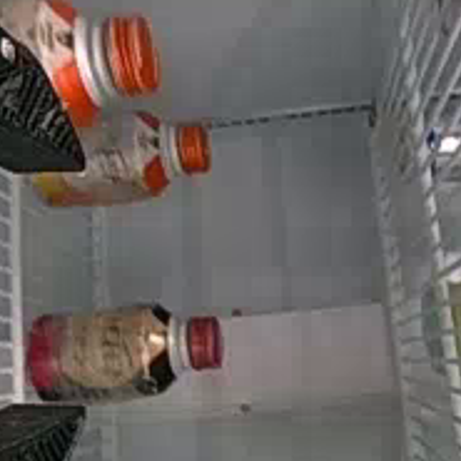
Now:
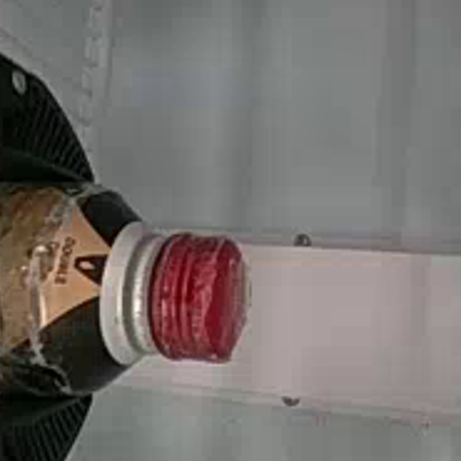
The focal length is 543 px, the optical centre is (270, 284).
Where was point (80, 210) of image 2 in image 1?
[153, 313]
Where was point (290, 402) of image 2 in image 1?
[245, 409]
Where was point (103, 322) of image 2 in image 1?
[170, 357]
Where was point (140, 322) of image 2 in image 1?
[185, 356]
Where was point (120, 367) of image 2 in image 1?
[175, 377]
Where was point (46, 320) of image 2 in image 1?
[149, 358]
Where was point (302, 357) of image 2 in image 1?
[247, 380]
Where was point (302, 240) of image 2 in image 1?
[237, 313]
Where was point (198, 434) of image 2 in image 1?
[191, 441]
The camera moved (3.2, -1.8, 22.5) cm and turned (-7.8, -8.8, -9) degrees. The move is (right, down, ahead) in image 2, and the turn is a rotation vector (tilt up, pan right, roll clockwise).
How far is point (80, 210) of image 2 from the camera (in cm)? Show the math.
Match in image 1: (153, 313)
Lens distortion: small
Corrected for the turn = (153, 313) rotated by (7.8, 8.8, 9) degrees = (240, 227)
Parallax in x = 240 - 80 = 160 px
Pixels from centre = 240 - 270 = -30 px
Depth = (focal length * move right - pixels from centre * move ahead) / parallax = (543 * 3.2 - (-30) * 22.5) / 160 = (1737.6 - (-675)) / 160 = 2412.6 / 160 = 15.1 cm
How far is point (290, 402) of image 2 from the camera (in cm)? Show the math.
Match in image 1: (245, 409)
Lens distortion: small
Corrected for the turn = (245, 409) rotated by (7.8, 8.8, 9) degrees = (315, 335)
Parallax in y = 335 - 402 = -67 px
Pixels from centre = 335 - 284 = 51 px
Depth = (focal length * move down - pixels from centre * move ahead) / parallax = (543 * (-1.8) - 51 * 22.5) / (-67) = (-977.4 - 1147.5) / (-67) = -2124.9 / (-67) = 31.7 cm
